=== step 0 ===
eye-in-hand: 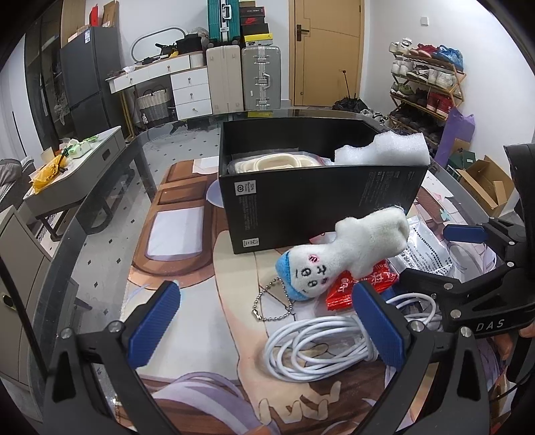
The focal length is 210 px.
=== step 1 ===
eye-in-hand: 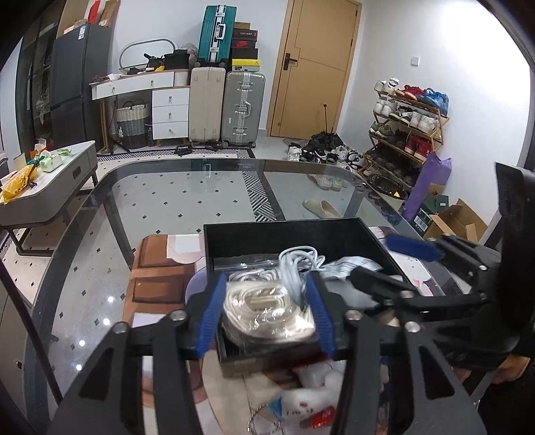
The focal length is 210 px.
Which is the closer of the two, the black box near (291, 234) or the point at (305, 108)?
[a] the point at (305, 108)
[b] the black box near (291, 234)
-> b
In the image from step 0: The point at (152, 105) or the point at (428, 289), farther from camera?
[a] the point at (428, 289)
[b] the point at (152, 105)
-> b
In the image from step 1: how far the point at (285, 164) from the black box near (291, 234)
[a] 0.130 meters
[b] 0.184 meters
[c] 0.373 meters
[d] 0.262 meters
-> c
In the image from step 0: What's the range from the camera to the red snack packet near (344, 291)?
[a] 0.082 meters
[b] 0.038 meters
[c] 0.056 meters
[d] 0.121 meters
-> d
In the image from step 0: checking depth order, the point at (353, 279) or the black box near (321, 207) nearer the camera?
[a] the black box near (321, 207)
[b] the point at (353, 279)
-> b
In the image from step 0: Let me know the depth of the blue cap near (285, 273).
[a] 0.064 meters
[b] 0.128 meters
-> b
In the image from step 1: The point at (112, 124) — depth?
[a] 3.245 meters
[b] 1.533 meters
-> b
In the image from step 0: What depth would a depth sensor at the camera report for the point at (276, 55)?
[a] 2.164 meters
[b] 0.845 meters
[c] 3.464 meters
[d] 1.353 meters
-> d
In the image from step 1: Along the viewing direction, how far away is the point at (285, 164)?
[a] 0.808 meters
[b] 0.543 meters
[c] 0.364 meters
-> b
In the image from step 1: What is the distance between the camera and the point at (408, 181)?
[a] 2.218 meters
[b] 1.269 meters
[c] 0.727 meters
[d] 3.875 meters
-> b
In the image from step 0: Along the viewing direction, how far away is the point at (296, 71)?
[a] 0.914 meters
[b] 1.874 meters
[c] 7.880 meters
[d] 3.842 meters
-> b
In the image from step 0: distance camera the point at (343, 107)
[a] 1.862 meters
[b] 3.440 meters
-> a
